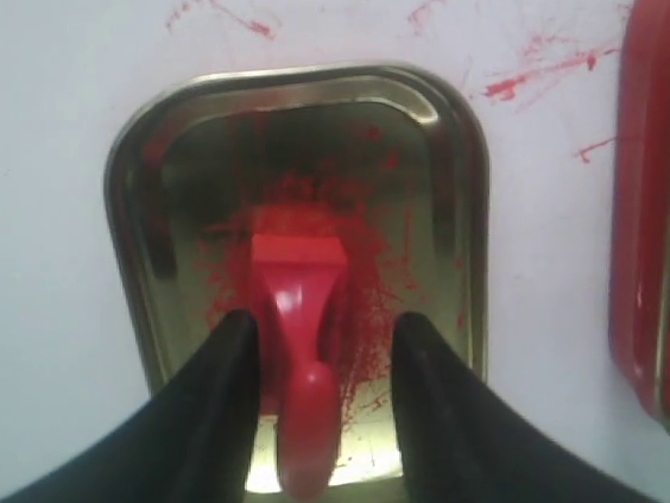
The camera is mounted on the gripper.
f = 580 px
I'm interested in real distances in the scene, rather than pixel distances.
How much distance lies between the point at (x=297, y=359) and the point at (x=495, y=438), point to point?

Just about 4.4 centimeters.

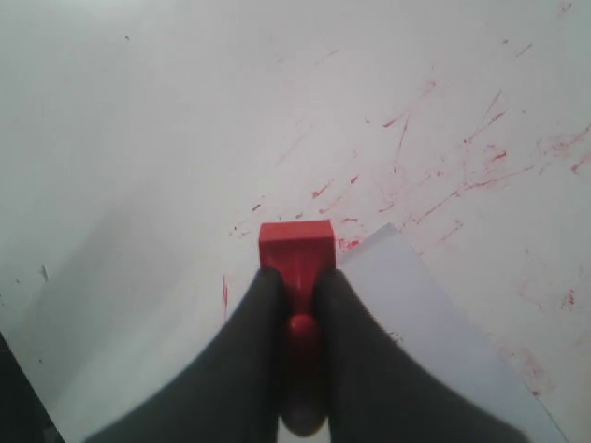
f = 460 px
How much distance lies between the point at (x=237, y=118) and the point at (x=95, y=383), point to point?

Just about 22.2 centimeters.

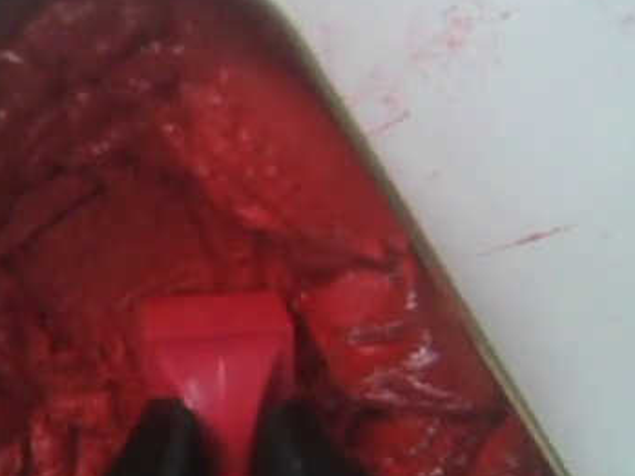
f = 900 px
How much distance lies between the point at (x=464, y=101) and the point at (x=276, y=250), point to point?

Just about 3.5 centimeters.

